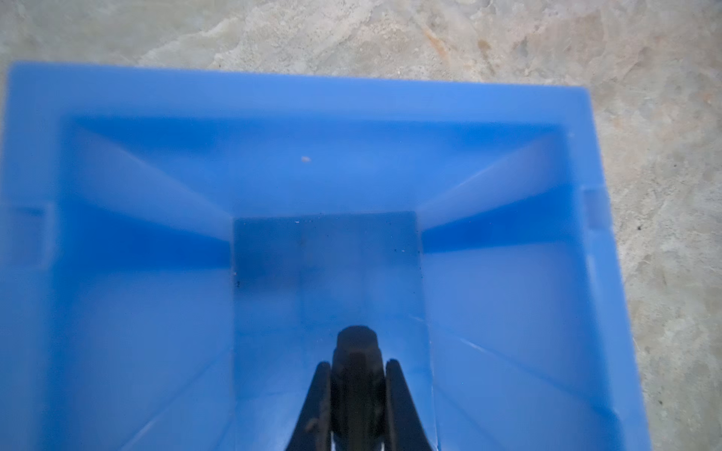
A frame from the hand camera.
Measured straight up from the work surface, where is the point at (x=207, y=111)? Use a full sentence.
The point at (x=207, y=111) is 11.1 cm above the work surface.

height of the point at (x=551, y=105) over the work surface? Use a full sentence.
Relative to the work surface, the height of the point at (x=551, y=105) is 11.3 cm.

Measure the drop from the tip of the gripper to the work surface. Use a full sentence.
The fingertips are 7.7 cm off the work surface.

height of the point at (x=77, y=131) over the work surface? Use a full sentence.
The point at (x=77, y=131) is 11.0 cm above the work surface.

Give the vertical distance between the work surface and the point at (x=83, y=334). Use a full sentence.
The point at (x=83, y=334) is 10.4 cm above the work surface.

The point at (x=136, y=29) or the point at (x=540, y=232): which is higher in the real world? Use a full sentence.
Of the point at (x=136, y=29) and the point at (x=540, y=232), the point at (x=540, y=232) is higher.

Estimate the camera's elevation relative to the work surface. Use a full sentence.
The camera is 17.6 cm above the work surface.

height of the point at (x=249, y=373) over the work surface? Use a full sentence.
Relative to the work surface, the height of the point at (x=249, y=373) is 0.0 cm.

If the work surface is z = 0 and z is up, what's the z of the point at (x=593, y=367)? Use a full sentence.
The point at (x=593, y=367) is 11.2 cm above the work surface.

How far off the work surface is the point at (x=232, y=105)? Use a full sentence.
Relative to the work surface, the height of the point at (x=232, y=105) is 11.1 cm.

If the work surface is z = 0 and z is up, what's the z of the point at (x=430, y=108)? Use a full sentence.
Measured up from the work surface, the point at (x=430, y=108) is at 11.2 cm.

